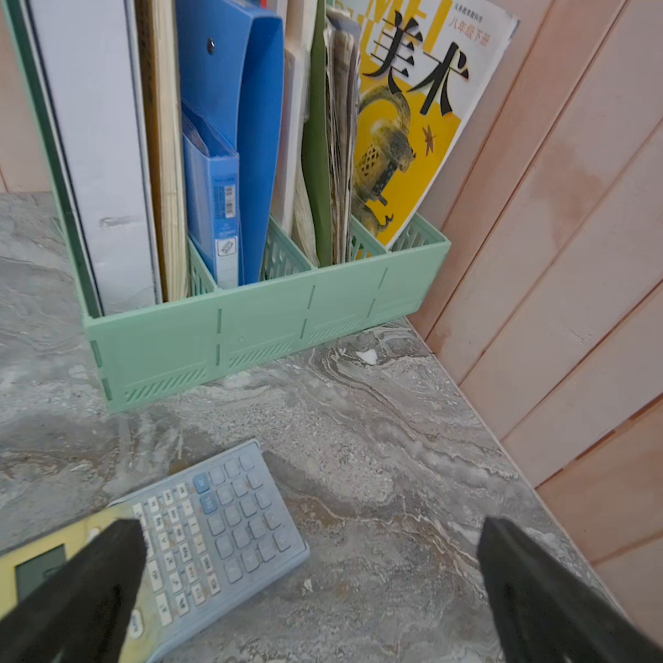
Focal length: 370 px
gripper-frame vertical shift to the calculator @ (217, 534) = down: 0.119 m
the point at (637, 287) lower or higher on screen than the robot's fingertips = higher
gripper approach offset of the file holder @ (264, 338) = 0.215 m
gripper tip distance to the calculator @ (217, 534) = 0.160 m
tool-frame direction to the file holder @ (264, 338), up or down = down
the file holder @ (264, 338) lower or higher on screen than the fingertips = higher
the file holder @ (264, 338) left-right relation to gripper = left
